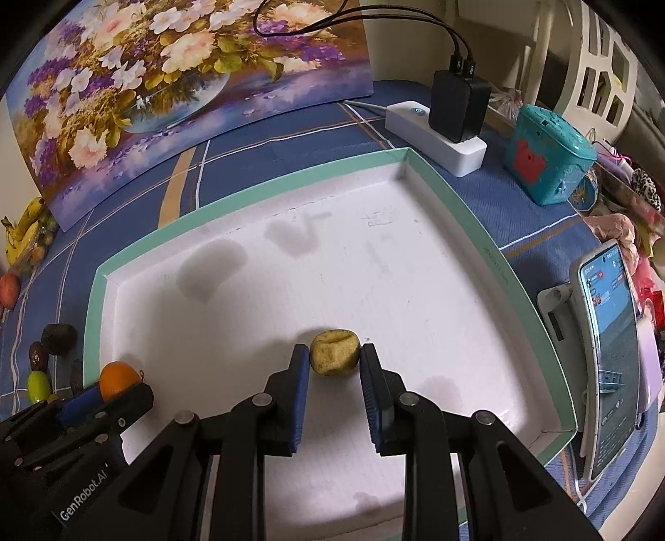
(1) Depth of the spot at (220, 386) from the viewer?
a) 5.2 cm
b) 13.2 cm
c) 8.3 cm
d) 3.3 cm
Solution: b
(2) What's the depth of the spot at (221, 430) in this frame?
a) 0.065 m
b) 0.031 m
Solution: a
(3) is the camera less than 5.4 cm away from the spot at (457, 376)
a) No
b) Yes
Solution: a
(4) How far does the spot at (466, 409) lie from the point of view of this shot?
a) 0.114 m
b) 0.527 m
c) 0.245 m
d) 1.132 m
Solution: a
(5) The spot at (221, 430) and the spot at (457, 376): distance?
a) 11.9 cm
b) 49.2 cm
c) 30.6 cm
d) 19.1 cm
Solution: a
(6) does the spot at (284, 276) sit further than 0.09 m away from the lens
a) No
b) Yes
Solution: b
